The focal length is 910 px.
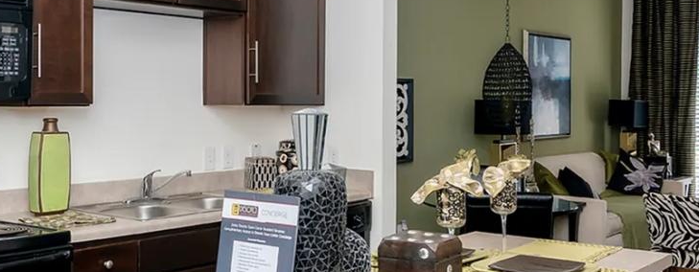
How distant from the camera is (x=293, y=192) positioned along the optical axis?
1.56m

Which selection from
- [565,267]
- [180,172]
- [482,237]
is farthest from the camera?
[180,172]

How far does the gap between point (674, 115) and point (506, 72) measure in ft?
8.84

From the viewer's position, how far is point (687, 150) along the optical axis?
8.50 metres

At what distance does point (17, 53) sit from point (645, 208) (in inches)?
148

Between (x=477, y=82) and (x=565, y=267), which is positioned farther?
(x=477, y=82)

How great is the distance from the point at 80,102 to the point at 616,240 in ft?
13.2

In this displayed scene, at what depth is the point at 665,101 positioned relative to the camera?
852 centimetres

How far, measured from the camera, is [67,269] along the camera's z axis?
2.85 meters

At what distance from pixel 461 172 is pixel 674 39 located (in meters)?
6.87

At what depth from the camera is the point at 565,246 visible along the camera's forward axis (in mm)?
2621

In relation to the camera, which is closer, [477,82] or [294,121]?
[294,121]

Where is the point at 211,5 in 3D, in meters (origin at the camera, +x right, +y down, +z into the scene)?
(-0.58, -0.54, 3.75)

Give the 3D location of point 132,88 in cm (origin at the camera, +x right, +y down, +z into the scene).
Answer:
(-93, -20, 384)

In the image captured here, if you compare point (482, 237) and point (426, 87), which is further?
point (426, 87)

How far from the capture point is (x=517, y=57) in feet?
21.2

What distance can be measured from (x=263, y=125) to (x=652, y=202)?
87.5 inches

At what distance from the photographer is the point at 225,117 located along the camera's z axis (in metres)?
4.30

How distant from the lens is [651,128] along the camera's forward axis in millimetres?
8595

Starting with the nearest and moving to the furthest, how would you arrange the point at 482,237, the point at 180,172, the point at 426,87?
the point at 482,237 < the point at 180,172 < the point at 426,87

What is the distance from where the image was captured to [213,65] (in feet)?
13.5

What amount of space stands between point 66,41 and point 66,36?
17 mm

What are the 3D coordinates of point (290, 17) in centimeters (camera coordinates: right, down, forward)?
(-27, -53, 411)
